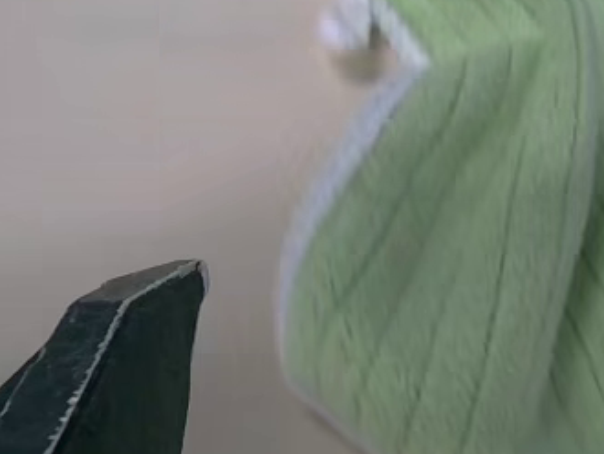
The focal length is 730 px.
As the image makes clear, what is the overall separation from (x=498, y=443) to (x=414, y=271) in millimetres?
48

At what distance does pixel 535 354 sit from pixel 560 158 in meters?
0.063

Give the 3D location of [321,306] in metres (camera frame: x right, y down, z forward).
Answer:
(0.005, 0.020, 0.189)

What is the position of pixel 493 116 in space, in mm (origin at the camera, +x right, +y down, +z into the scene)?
(58, -34, 215)

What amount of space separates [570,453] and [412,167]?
0.282 feet

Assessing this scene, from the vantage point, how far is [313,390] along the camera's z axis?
0.180 metres

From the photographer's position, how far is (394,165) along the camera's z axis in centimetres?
20.2

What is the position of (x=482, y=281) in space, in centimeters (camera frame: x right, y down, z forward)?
(4.9, 1.5, 19.3)

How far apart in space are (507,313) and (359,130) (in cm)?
6.8

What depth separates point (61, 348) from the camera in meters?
0.073

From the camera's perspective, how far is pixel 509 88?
0.221m

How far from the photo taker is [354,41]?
235mm

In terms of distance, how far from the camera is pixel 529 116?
0.717 ft

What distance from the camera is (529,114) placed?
21.9 centimetres

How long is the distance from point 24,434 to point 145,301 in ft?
0.072

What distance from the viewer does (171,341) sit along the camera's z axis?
3.57 inches

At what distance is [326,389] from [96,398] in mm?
117

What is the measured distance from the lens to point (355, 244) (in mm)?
193
